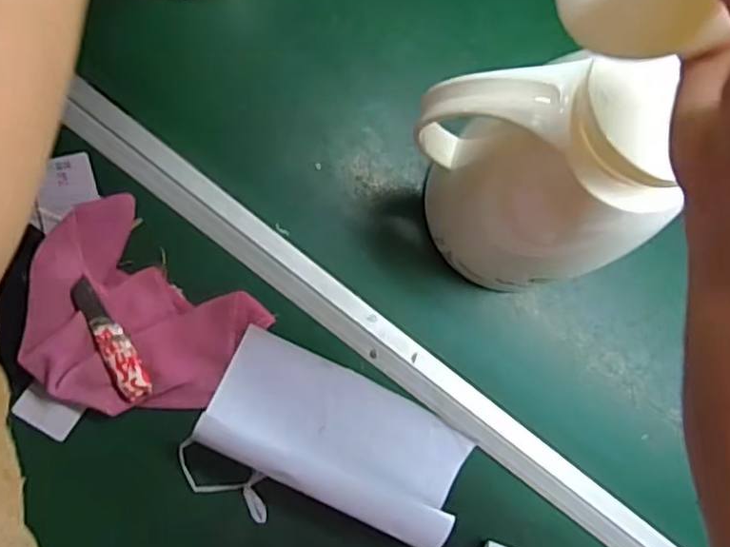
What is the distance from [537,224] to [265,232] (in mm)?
239

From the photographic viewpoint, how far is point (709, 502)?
0.31 metres

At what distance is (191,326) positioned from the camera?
21.50 inches

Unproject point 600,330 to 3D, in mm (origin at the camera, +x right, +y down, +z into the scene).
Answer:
(224, 56, 606)

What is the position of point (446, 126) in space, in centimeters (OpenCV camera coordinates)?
(6.4, -11.2, 50.5)

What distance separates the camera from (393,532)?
0.53 meters

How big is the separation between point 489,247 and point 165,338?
0.927 ft

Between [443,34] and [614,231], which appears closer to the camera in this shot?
[614,231]

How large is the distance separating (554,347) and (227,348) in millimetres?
307

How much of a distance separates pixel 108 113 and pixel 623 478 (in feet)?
1.88

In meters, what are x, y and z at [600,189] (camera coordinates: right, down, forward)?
(0.134, -0.047, 0.368)

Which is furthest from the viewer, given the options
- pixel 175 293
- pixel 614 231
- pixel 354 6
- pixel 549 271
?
pixel 354 6

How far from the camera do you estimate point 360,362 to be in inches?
22.50

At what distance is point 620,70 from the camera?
1.106ft

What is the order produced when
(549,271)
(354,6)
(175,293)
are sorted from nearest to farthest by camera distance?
(549,271), (175,293), (354,6)

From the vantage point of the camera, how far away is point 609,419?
0.60 m

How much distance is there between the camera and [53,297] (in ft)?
1.69

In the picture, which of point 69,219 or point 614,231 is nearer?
point 614,231

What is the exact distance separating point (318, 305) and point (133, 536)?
0.26 meters

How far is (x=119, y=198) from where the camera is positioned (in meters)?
0.56

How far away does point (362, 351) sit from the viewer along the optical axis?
57.5 cm

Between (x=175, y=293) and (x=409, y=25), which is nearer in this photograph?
(x=175, y=293)

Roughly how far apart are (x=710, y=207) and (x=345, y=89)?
0.41m
